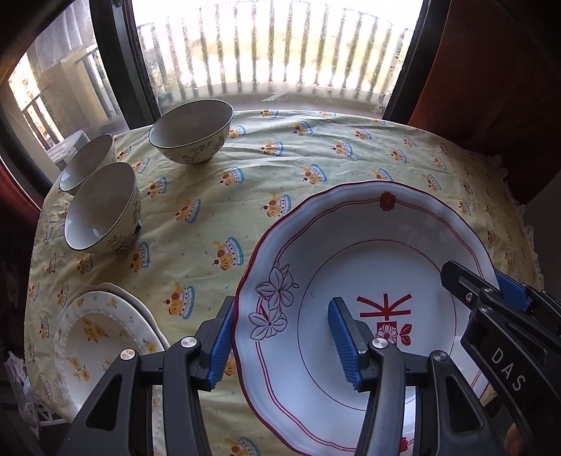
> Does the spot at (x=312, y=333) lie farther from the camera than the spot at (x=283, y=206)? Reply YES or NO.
NO
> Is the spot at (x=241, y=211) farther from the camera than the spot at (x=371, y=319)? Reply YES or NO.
YES
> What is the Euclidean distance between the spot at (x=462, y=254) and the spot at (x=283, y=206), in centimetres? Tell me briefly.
The spot at (x=462, y=254) and the spot at (x=283, y=206) are 21.0 cm apart.
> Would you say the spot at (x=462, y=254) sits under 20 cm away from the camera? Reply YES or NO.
YES
